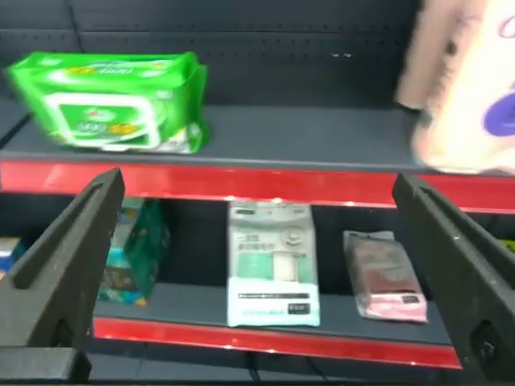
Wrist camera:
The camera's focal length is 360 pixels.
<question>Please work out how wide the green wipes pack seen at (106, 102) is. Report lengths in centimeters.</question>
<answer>10.2 centimeters</answer>
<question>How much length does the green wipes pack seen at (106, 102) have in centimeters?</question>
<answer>18.8 centimeters</answer>
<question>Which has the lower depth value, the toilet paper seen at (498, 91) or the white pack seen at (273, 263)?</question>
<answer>the toilet paper</answer>
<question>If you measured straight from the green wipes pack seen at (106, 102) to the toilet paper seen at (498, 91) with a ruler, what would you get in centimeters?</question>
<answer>36.8 centimeters</answer>
